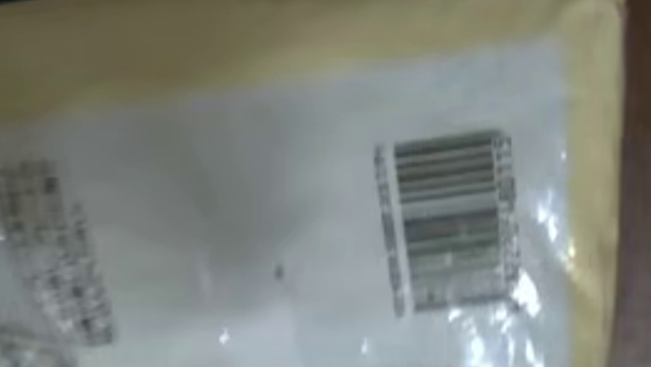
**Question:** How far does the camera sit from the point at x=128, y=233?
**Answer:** 0.132 metres

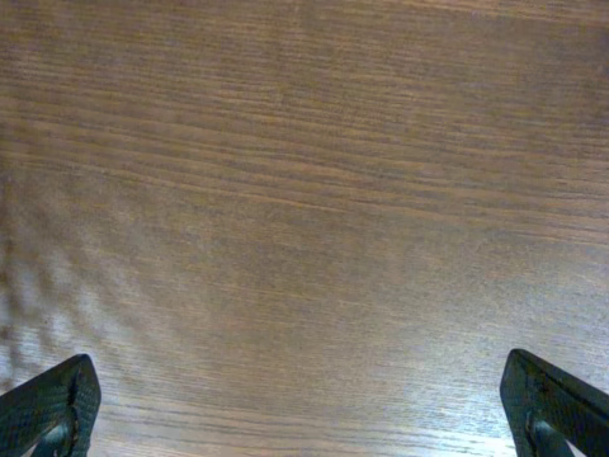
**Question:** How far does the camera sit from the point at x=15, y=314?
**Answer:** 0.261 metres

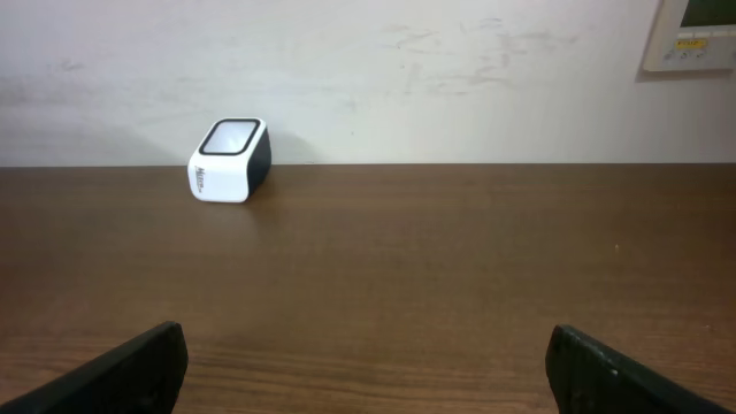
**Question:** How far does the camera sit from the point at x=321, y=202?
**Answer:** 0.521 metres

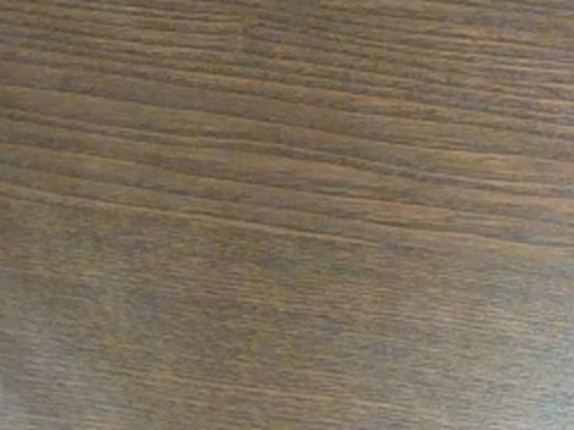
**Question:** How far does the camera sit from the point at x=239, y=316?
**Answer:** 0.236 metres

